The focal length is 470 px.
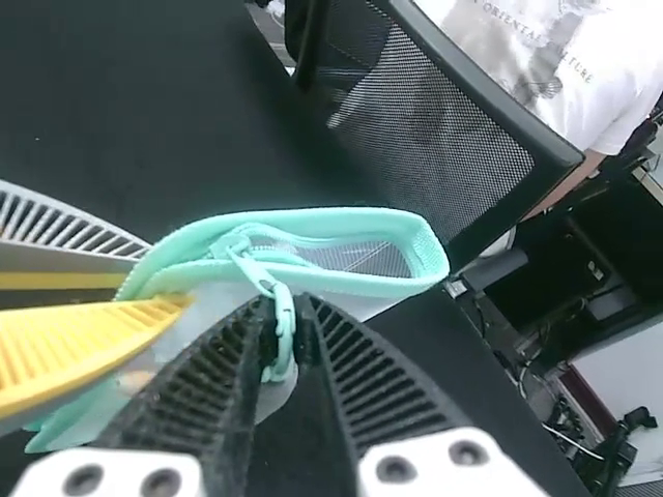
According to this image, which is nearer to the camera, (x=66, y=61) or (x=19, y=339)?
(x=19, y=339)

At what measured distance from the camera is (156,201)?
40.5cm

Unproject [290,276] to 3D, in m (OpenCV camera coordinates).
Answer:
(-0.012, 0.012, 0.161)

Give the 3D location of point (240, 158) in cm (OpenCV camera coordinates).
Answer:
(-8.8, -8.5, 48.9)

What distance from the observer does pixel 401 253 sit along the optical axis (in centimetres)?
23.3

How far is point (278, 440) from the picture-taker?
332 millimetres

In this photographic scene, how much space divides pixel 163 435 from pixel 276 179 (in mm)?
427

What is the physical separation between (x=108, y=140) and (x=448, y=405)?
41.4cm

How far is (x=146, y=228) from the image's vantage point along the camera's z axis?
382 mm

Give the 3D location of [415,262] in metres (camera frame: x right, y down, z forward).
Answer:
(0.044, 0.011, 0.231)

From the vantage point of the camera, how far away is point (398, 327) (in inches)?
17.83

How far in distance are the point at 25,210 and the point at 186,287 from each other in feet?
0.169

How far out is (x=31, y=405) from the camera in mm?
104

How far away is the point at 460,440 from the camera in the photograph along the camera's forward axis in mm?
80

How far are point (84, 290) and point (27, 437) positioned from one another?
6.76 inches

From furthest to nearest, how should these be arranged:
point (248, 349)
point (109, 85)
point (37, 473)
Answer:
point (109, 85)
point (248, 349)
point (37, 473)

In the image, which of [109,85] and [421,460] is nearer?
[421,460]

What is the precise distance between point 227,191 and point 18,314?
0.346 meters

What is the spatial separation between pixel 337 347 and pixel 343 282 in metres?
0.068

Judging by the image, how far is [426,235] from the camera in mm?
232

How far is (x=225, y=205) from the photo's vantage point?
0.440 meters

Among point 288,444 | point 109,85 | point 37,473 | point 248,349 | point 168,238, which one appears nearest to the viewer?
point 37,473

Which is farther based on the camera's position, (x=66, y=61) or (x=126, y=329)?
(x=66, y=61)
